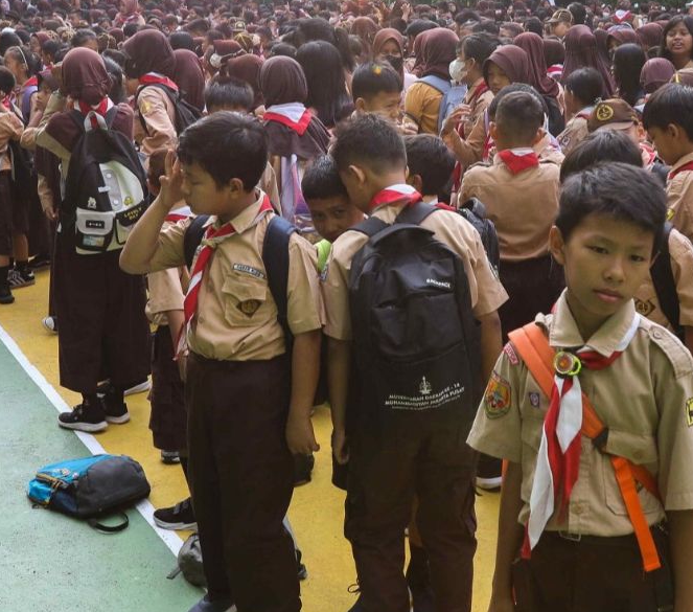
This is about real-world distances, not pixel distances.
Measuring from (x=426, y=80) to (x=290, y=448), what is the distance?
3.38 meters

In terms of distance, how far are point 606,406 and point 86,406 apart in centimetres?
389

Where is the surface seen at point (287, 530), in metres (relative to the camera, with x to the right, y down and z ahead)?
(-0.18, 0.69, 3.56)

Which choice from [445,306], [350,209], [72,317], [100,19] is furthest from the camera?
[100,19]

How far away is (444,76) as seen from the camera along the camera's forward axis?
6465mm

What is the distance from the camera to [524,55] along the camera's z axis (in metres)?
5.94

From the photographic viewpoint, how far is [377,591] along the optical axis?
339 cm

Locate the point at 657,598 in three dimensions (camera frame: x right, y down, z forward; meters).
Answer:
(0.64, 0.60, 2.33)

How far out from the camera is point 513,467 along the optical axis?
95.4 inches

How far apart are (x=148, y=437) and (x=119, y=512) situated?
836mm

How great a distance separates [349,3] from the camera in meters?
16.9

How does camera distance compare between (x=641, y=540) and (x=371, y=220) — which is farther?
(x=371, y=220)

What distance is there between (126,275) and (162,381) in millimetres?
737

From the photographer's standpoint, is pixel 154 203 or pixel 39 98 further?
pixel 39 98

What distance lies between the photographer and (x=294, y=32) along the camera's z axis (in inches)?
291

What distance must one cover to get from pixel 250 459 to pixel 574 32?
13.2 feet

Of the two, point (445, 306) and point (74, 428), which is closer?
point (445, 306)

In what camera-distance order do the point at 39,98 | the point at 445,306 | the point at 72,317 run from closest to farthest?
1. the point at 445,306
2. the point at 72,317
3. the point at 39,98

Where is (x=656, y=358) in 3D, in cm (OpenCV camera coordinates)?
(63, 11, 228)

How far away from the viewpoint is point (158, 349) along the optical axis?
5.03 metres

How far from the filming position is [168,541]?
4584 millimetres

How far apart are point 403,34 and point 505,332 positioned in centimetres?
811

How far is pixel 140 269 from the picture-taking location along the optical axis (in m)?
3.59
